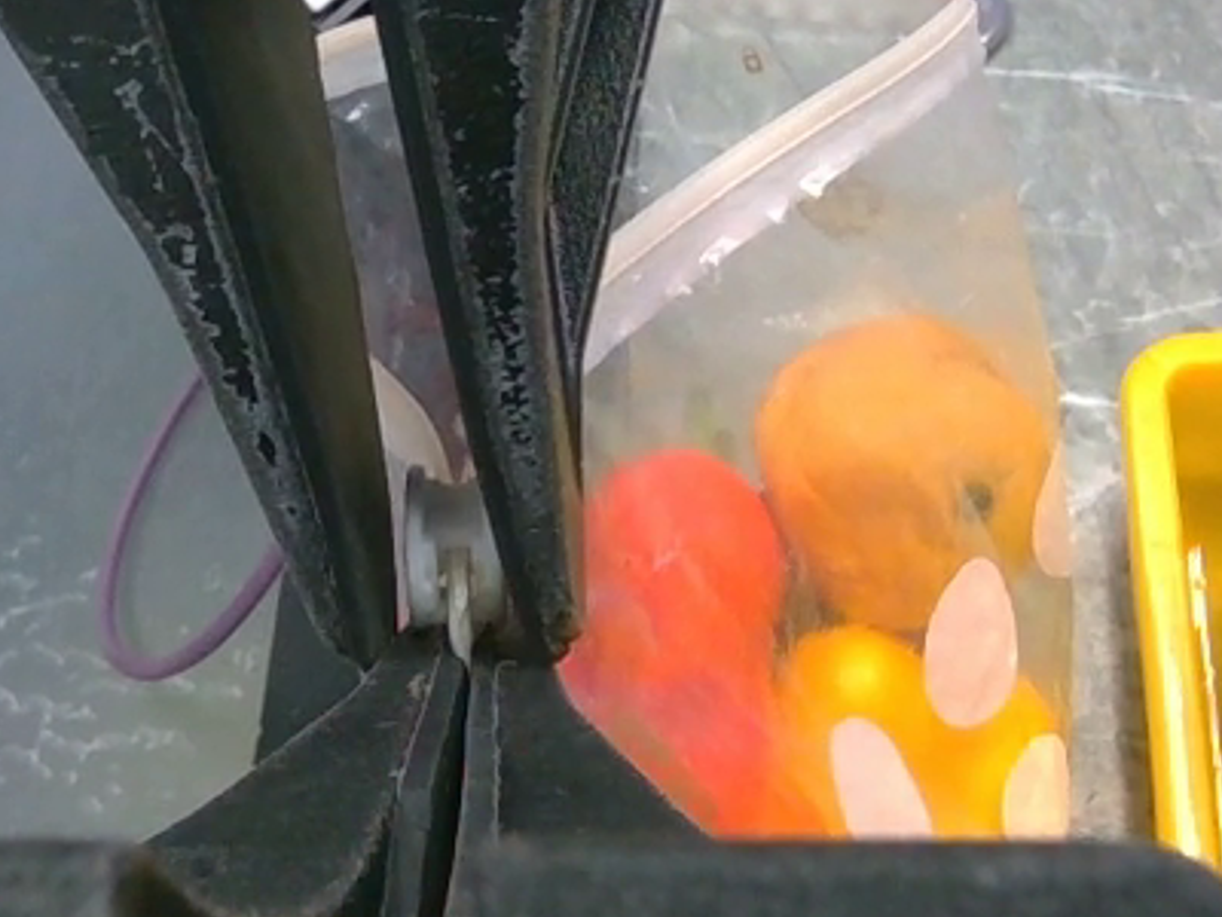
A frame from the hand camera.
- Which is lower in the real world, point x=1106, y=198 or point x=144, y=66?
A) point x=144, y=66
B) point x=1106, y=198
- B
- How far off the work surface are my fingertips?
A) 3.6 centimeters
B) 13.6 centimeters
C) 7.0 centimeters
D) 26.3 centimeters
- D
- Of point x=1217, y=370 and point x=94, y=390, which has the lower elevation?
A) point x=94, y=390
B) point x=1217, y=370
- A
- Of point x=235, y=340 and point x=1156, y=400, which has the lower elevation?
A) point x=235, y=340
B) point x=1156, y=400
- B
